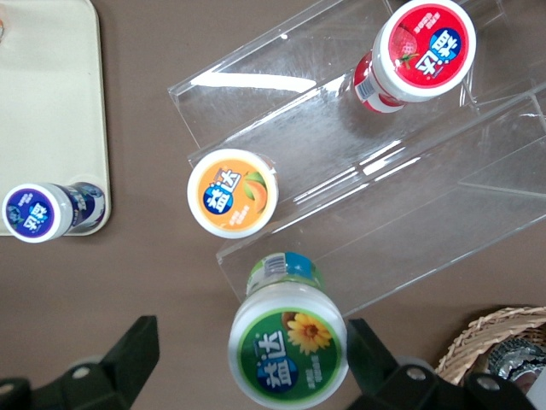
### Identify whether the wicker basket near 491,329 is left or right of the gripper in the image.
right

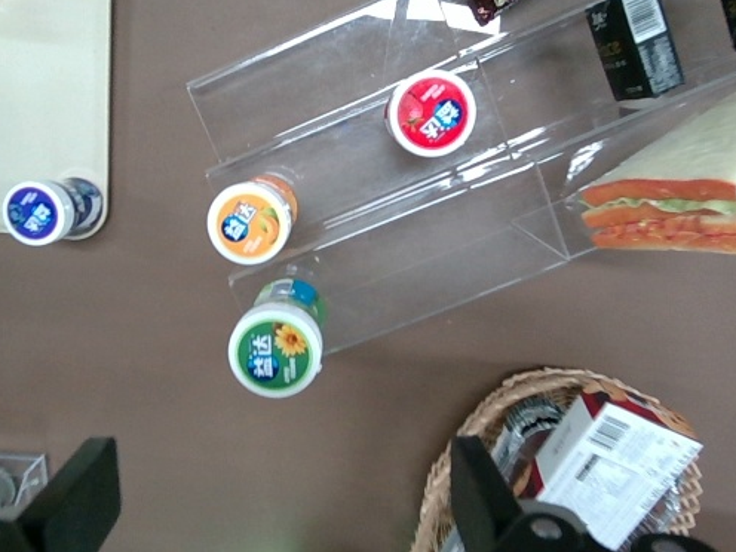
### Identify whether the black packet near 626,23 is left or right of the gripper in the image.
right

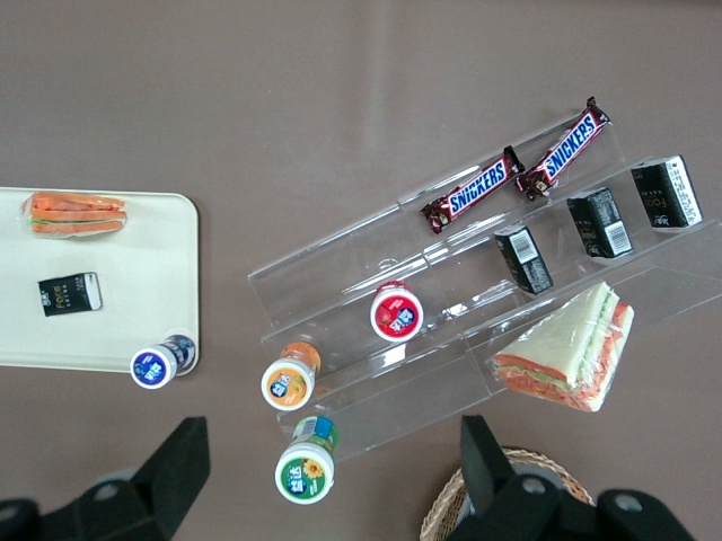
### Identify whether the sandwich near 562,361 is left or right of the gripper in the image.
right

